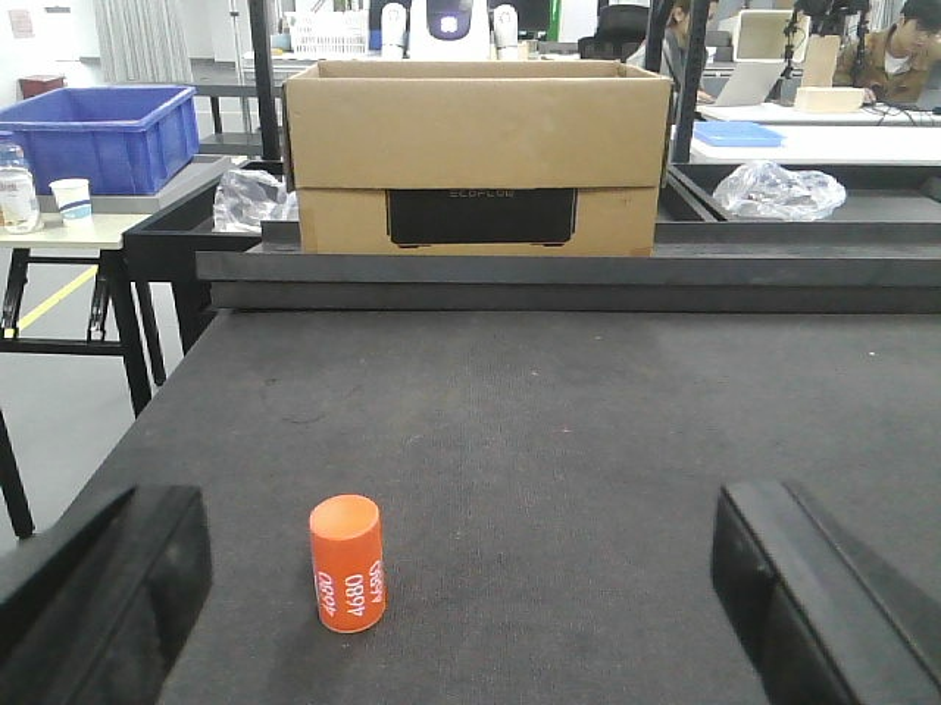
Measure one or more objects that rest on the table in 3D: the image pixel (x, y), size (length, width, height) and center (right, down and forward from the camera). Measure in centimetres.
orange cylinder: [349, 575]; [4.4, 3.5, 7.8]; [-8.0, 14.3, 48.6] cm

